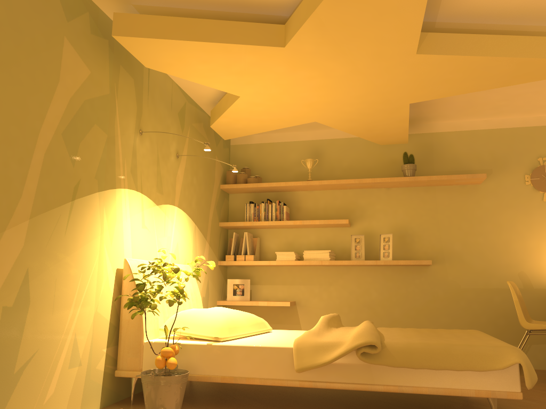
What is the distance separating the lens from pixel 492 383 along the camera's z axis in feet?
7.92

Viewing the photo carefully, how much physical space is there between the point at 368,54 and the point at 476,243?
8.28 feet

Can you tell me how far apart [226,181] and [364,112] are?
1.76m

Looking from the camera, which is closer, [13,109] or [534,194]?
[13,109]

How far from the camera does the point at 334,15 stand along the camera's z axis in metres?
2.53

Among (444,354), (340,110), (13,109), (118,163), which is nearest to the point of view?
(13,109)

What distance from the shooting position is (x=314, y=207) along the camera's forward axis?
501 centimetres

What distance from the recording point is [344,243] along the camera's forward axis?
16.0 ft

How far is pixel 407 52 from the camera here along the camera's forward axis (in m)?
2.92

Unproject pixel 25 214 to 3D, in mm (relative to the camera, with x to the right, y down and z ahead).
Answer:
(-1177, 49, 2247)

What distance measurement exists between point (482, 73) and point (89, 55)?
253 centimetres

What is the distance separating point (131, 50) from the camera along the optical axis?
293 centimetres

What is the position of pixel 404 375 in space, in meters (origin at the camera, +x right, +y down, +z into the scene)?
(0.70, 0.91, 2.51)

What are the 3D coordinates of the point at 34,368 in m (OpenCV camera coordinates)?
(-1.15, 0.79, 2.28)

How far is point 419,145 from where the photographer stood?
16.0 ft

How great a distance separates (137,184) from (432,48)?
2135 millimetres

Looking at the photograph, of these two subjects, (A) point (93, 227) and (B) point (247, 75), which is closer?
(A) point (93, 227)

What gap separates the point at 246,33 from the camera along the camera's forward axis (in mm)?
2859

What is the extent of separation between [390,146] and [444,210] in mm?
855

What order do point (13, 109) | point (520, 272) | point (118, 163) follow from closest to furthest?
point (13, 109)
point (118, 163)
point (520, 272)

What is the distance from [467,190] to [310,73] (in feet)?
7.72

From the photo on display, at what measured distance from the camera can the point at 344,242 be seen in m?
4.88

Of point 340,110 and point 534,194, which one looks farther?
point 534,194
